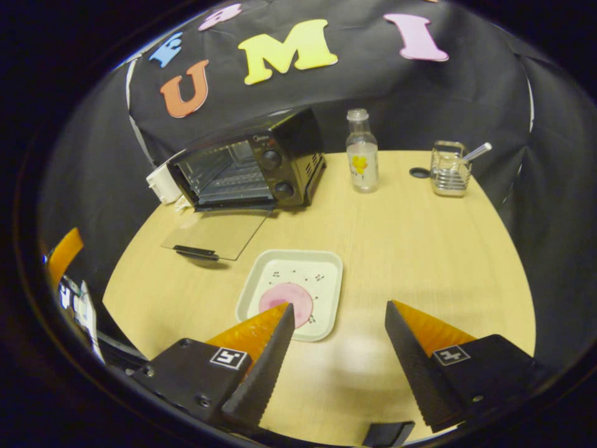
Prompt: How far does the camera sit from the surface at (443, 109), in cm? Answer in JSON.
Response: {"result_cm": 41.0}

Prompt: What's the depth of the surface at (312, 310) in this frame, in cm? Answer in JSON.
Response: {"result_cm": 24.0}

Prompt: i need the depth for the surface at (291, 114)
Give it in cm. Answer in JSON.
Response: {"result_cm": 33.8}

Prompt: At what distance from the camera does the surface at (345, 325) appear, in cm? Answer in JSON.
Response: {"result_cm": 21.3}

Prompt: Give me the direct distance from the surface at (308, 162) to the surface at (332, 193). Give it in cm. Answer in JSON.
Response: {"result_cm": 9.4}

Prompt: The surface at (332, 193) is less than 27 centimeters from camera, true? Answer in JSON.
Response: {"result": false}

